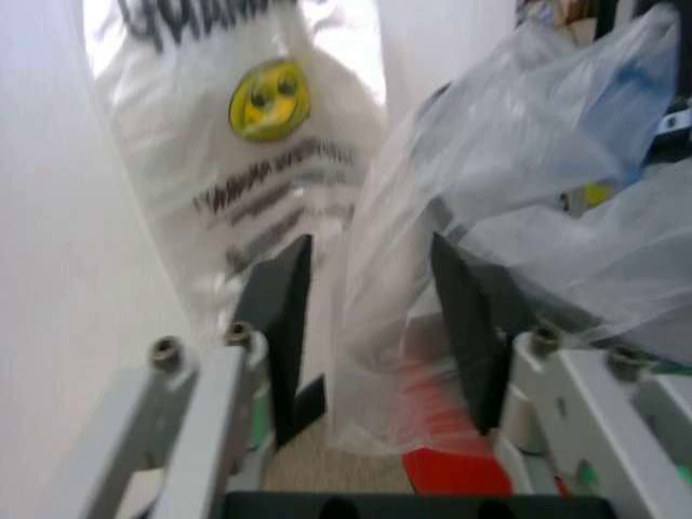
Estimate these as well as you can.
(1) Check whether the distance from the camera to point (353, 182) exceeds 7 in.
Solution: yes
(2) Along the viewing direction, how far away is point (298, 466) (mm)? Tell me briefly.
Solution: Point (298, 466) is at a depth of 502 mm.
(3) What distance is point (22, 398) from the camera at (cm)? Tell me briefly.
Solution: Relative to the camera, point (22, 398) sits at a depth of 33.1 cm.
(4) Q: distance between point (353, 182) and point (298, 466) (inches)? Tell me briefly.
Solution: Between point (353, 182) and point (298, 466), the distance is 12.4 in.
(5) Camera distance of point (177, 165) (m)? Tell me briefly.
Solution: Point (177, 165) is at a depth of 0.347 m.
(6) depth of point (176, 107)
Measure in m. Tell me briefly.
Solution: Point (176, 107) sits 0.330 m from the camera.
